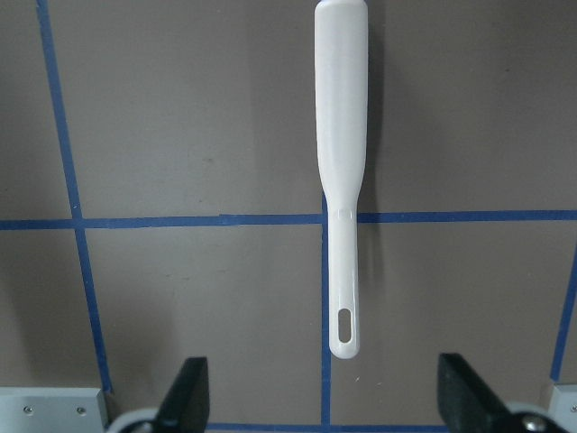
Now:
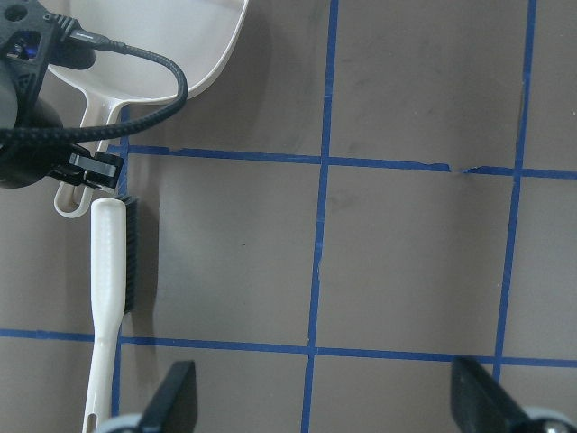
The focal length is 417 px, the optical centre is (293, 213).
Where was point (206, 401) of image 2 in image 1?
[444, 288]
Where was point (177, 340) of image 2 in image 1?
[407, 214]
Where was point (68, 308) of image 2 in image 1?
[261, 180]
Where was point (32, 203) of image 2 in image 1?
[203, 33]
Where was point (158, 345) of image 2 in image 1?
[382, 223]
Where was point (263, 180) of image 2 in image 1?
out of view
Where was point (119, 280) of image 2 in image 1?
[360, 126]
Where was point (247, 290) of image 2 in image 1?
[507, 140]
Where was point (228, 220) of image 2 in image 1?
[487, 37]
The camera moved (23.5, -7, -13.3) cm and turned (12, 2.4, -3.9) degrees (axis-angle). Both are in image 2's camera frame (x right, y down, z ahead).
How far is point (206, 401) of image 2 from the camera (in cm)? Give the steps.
In image 1: (444, 288)
Lens distortion: small
Without the rotation = (444, 288) rotated by (-12, -2.4, 3.9) degrees = (425, 392)
Disparity in x = 425 − 206 = 219 px
Pixels from centre = 425 − 293 = 132 px
Depth = (focal length × move right − pixels from centre × move ahead) ÷ disparity = (417 × 23.5 − 132 × (-13.3)) ÷ 219 = (9799.5 − (-1755.6)) ÷ 219 = 11555.1 ÷ 219 = 52.8 cm
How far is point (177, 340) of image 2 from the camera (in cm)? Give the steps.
In image 1: (407, 214)
Lens distortion: small
Without the rotation = (407, 214) rotated by (-12, -2.4, 3.9) degrees = (388, 310)
Disparity in x = 388 − 177 = 211 px
Pixels from centre = 388 − 293 = 95 px
Depth = (focal length × move right − pixels from centre × move ahead) ÷ disparity = (417 × 23.5 − 95 × (-13.3)) ÷ 211 = (9799.5 − (-1263.5)) ÷ 211 = 11063 ÷ 211 = 52.4 cm
